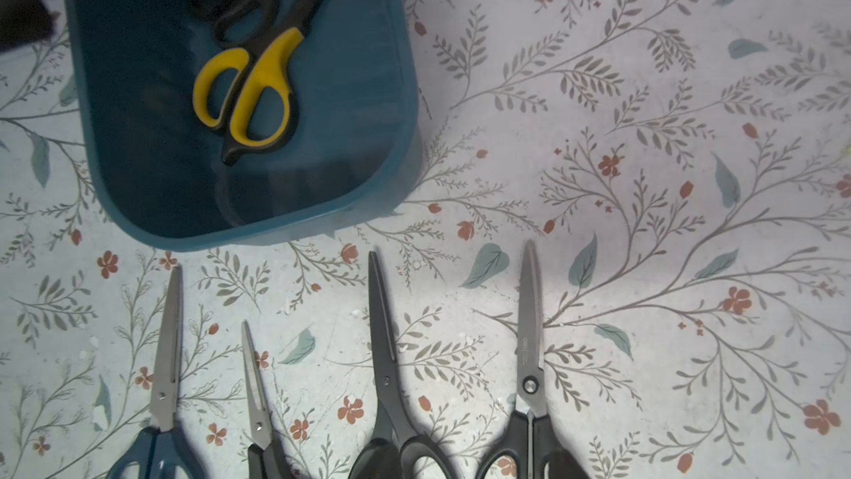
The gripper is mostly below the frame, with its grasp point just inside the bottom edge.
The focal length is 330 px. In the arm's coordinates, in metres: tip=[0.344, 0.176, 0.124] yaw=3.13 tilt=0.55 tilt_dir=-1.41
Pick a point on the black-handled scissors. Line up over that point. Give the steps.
Black-handled scissors: pixel (528, 425)
Going straight down, the gripper lands at: (489, 384)
Gap right in the picture: about 0.024 m
Gap up in the picture: about -0.022 m
Picture right, in the arm's axes = (cos(yaw), sin(yaw)) = (cos(3.13), sin(3.13)) = (-1.000, 0.012)
Picture up, in the arm's axes = (-sin(yaw), cos(yaw)) = (-0.012, -1.000)
Move = gap right * picture right + gap up * picture up = 0.024 * (-1.000, 0.012) + (-0.022) * (-0.012, -1.000) = (-0.024, 0.022) m
New position = tip + move = (0.344, 0.176) + (-0.024, 0.022) = (0.320, 0.198) m
Distance to move = sqrt((-0.024)^2 + 0.022^2) = 0.033 m
Lined up before the move (within 0.02 m)? 0.033 >= 0.02, so no
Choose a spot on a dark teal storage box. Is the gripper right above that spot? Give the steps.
Dark teal storage box: pixel (185, 203)
Going straight down, the gripper lands at: (489, 384)
Gap right in the picture: about -0.191 m
Gap up in the picture: about 0.103 m
Picture right, in the arm's axes = (cos(yaw), sin(yaw)) = (cos(3.13), sin(3.13)) = (-1.000, 0.012)
Picture up, in the arm's axes = (-sin(yaw), cos(yaw)) = (-0.012, -1.000)
Move = gap right * picture right + gap up * picture up = -0.191 * (-1.000, 0.012) + 0.103 * (-0.012, -1.000) = (0.190, -0.105) m
New position = tip + move = (0.344, 0.176) + (0.190, -0.105) = (0.534, 0.071) m
Distance to move = sqrt(0.190^2 + (-0.105)^2) = 0.217 m
Lined up (within 0.02 m)? 0.217 >= 0.02, so no
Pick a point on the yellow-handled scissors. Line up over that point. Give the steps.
Yellow-handled scissors: pixel (258, 59)
Going straight down, the gripper lands at: (489, 384)
Gap right in the picture: about -0.159 m
Gap up in the picture: about 0.201 m
Picture right, in the arm's axes = (cos(yaw), sin(yaw)) = (cos(3.13), sin(3.13)) = (-1.000, 0.012)
Picture up, in the arm's axes = (-sin(yaw), cos(yaw)) = (-0.012, -1.000)
Move = gap right * picture right + gap up * picture up = -0.159 * (-1.000, 0.012) + 0.201 * (-0.012, -1.000) = (0.157, -0.203) m
New position = tip + move = (0.344, 0.176) + (0.157, -0.203) = (0.501, -0.027) m
Distance to move = sqrt(0.157^2 + (-0.203)^2) = 0.257 m
Lined up before the move (within 0.02 m)? 0.257 >= 0.02, so no
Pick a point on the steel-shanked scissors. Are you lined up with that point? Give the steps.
Steel-shanked scissors: pixel (159, 450)
Going straight down, the gripper lands at: (489, 384)
Gap right in the picture: about -0.212 m
Gap up in the picture: about -0.043 m
Picture right, in the arm's axes = (cos(yaw), sin(yaw)) = (cos(3.13), sin(3.13)) = (-1.000, 0.012)
Picture up, in the arm's axes = (-sin(yaw), cos(yaw)) = (-0.012, -1.000)
Move = gap right * picture right + gap up * picture up = -0.212 * (-1.000, 0.012) + (-0.043) * (-0.012, -1.000) = (0.213, 0.040) m
New position = tip + move = (0.344, 0.176) + (0.213, 0.040) = (0.557, 0.216) m
Distance to move = sqrt(0.213^2 + 0.040^2) = 0.217 m
Lined up (within 0.02 m)? 0.217 >= 0.02, so no
